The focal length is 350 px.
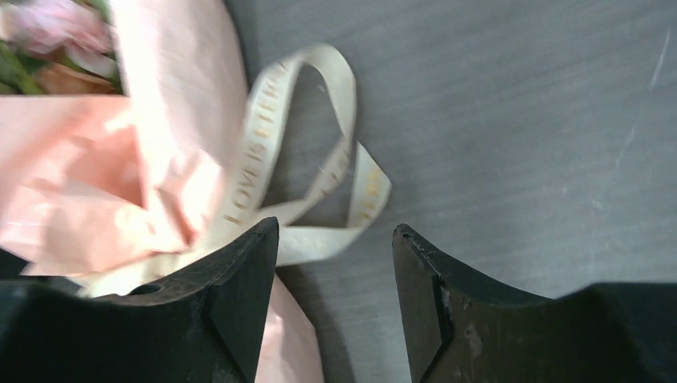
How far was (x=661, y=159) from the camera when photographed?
17.7 cm

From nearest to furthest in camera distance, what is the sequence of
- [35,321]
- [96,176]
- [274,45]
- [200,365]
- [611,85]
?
[35,321] < [200,365] < [611,85] < [96,176] < [274,45]

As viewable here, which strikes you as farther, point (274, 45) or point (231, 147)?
point (274, 45)

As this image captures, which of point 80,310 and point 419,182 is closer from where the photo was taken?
point 80,310

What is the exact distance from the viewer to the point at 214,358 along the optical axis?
0.079 meters

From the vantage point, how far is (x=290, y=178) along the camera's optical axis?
0.251m

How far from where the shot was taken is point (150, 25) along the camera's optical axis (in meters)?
0.189

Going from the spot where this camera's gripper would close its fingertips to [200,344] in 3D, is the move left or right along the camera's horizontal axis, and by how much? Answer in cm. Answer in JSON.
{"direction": "left", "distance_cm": 2.6}

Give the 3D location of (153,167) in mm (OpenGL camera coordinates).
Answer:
(-103, 14, -190)

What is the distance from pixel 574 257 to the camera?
0.188 m

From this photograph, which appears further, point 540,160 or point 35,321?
point 540,160

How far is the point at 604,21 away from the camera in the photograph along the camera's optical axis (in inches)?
7.45

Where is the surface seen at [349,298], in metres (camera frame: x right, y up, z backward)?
(0.006, -0.071, -0.231)

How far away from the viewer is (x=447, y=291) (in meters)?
0.079

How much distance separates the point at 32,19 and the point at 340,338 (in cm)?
28.9

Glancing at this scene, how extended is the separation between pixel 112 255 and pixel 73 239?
2.2cm

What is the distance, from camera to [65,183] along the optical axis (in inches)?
7.11

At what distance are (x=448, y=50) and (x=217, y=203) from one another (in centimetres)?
17.1

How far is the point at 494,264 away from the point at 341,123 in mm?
133

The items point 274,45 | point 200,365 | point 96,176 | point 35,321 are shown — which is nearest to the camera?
point 35,321

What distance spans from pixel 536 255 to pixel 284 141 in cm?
17.9

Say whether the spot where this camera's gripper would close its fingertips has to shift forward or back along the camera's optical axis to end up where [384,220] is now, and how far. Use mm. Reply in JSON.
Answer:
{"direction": "forward", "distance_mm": 76}

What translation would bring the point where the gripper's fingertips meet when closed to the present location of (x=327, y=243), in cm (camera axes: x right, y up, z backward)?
(-0.5, -1.6, -7.6)

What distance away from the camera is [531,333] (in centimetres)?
4.8

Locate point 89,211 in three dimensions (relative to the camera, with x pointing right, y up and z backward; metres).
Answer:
(-0.137, -0.010, -0.186)

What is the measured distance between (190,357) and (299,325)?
15.1 cm

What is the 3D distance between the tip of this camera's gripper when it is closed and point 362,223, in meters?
0.083
